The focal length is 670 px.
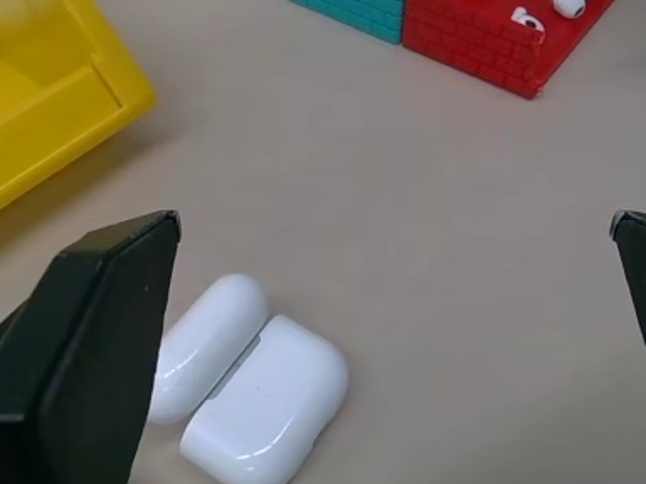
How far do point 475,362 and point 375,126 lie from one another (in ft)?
0.373

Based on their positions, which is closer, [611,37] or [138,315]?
[138,315]

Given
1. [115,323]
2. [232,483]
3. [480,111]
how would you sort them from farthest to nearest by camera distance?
[480,111] → [232,483] → [115,323]

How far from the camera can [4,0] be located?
25.6cm

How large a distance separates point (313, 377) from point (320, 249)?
0.192ft

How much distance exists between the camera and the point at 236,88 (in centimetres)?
29.6

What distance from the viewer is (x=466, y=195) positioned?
25.7cm

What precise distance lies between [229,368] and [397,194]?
10.1 cm

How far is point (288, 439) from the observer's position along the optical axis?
188mm

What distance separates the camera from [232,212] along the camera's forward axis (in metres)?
0.251

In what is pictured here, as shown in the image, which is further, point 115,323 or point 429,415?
point 429,415

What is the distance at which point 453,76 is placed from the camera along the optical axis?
0.302 m

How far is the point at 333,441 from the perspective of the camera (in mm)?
199

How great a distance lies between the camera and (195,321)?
0.200 m

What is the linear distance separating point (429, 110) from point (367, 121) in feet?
0.094

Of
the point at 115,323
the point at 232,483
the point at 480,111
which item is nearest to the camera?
the point at 115,323

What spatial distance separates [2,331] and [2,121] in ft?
0.577

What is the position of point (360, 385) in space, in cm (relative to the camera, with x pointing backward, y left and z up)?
(-21.0, -1.2, -4.5)

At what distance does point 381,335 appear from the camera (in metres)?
0.221

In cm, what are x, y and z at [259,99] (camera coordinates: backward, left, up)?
(-29.1, 2.8, 6.3)

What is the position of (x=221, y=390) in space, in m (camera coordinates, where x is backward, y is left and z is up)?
(-0.189, 0.028, -0.042)

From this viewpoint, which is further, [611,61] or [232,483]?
[611,61]
